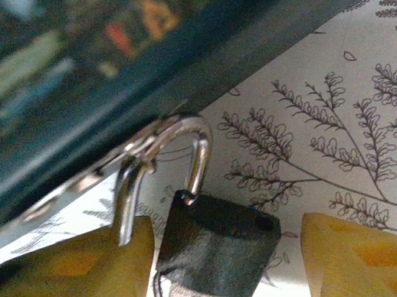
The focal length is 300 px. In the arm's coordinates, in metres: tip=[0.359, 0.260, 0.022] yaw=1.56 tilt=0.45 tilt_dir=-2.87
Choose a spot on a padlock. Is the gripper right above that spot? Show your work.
Padlock: at (215, 252)
Where the gripper would land: (227, 229)
Gap right in the picture ≈ -0.001 m
Gap up in the picture ≈ -0.001 m
Picture right, in the arm's axes = (cos(yaw), sin(yaw)) = (cos(1.56), sin(1.56)) = (0.011, 1.000)
Picture up, in the arm's axes = (-sin(yaw), cos(yaw)) = (-1.000, 0.011)
Move = gap right · picture right + gap up · picture up = -0.001 · (0.011, 1.000) + (-0.001) · (-1.000, 0.011) = (0.001, -0.001) m
New position = tip + move = (0.359, 0.260) + (0.001, -0.001) = (0.360, 0.259) m
Length of the move = √(0.001² + (-0.001)²) = 0.001 m
Lined up (within 0.02 m)? 0.001 < 0.02, so yes
